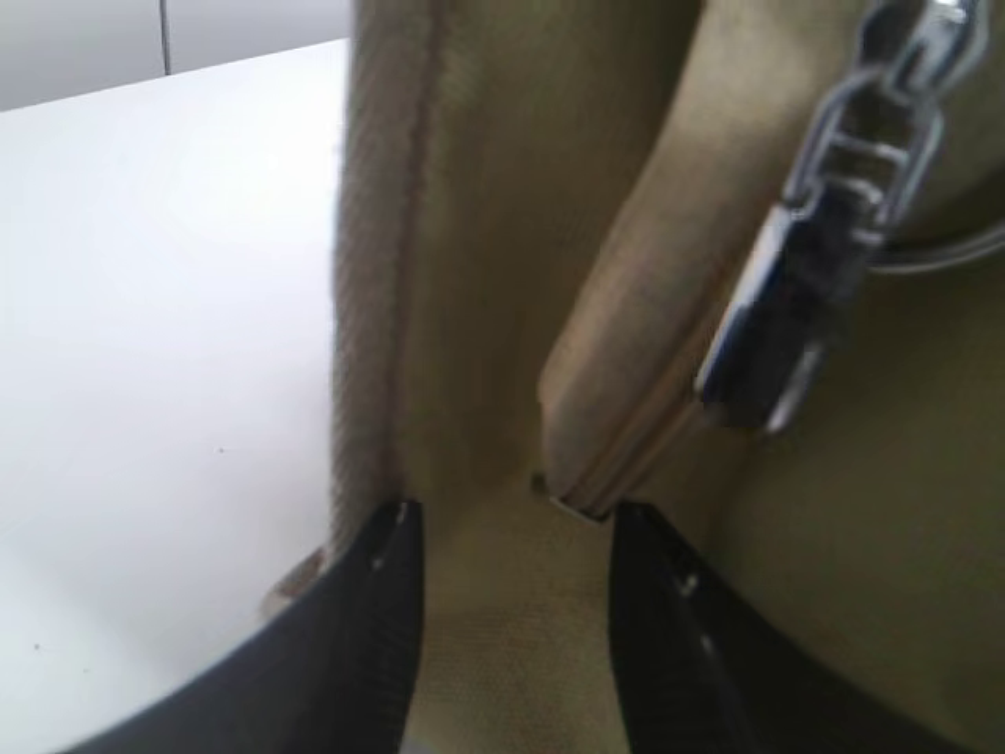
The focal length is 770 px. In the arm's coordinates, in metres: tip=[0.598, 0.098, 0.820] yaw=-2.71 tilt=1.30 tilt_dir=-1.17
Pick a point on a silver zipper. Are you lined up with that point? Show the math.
Silver zipper: at (801, 300)
Where the gripper would land if lowered vertically: (492, 695)
Gap right in the image ≈ 0.022 m
Gap up in the image ≈ -0.011 m (measured in the arm's xy plane; from this camera angle, the point appears above the landing spot)
Image right, in the arm's axes = (cos(yaw), sin(yaw)) = (cos(-2.71), sin(-2.71)) = (-0.908, -0.418)
Image up, in the arm's axes = (-sin(yaw), cos(yaw)) = (0.418, -0.908)
Move = gap right × image right + gap up × image up = 0.022 × (-0.908, -0.418) + (-0.011) × (0.418, -0.908) = (-0.025, 0.001) m
Target = tip + move = (0.598, 0.098) + (-0.025, 0.001) = (0.573, 0.099) m
Length of the move = √((-0.025)² + 0.001²) = 0.025 m
Lined up (within 0.02 m)? 0.025 ≥ 0.02, so no
